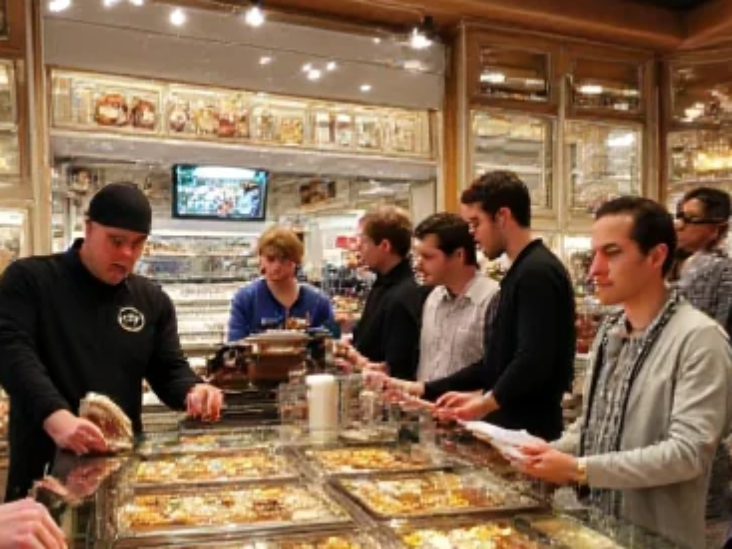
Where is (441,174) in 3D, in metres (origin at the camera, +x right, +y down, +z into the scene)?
(0.67, -0.87, 8.13)

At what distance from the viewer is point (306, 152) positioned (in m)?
7.49

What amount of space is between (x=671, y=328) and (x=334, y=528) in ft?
3.86

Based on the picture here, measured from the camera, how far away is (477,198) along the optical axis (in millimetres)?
4016

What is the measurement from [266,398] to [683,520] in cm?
218

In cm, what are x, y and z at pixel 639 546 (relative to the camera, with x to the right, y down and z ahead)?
(61, 61, 196)

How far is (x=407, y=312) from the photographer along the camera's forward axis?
5.17 metres

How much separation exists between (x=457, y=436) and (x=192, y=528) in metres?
1.39

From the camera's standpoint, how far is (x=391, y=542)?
2.06 meters

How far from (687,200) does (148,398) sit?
4.10 m

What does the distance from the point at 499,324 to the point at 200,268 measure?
425 centimetres

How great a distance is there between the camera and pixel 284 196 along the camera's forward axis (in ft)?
27.0

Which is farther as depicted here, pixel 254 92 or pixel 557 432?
pixel 254 92

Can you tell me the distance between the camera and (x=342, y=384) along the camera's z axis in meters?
4.00

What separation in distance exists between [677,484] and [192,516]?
4.62 feet

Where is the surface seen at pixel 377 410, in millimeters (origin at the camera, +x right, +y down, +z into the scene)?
(50, 583, 3769)

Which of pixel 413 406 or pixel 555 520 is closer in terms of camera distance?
pixel 555 520

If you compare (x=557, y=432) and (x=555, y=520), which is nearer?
(x=555, y=520)

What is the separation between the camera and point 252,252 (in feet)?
25.4

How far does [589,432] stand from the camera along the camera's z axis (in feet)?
9.41

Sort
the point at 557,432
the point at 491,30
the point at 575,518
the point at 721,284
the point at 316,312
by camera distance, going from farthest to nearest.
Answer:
the point at 491,30
the point at 316,312
the point at 721,284
the point at 557,432
the point at 575,518

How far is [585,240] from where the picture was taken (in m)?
8.79

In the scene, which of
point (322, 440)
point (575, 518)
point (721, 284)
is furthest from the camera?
point (721, 284)
